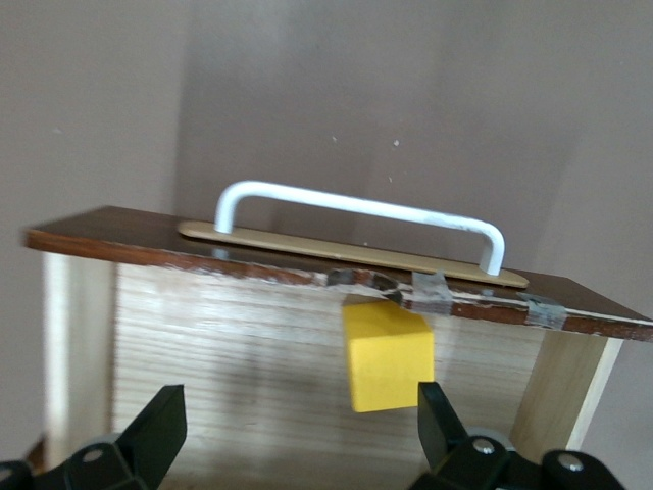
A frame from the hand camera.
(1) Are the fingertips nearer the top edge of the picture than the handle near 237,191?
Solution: Nope.
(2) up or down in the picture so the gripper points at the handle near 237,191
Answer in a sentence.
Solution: In my own camera frame, to point at the handle near 237,191 I have to go up.
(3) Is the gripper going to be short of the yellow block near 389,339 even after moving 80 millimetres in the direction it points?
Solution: nope
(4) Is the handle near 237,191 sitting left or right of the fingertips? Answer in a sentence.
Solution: The side of the gripper that the handle near 237,191 is on is the left.
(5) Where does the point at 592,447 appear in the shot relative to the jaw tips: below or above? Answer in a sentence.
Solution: The point at 592,447 appears below the jaw tips in the shot.
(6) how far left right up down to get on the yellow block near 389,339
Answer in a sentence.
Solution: Depth aside, aligning with the yellow block near 389,339 needs a move of 44 millimetres right and 2 millimetres up.
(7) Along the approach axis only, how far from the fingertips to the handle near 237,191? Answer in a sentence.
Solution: Projected onto the approach axis, the distance from the fingertips to the handle near 237,191 comes to 57 millimetres.
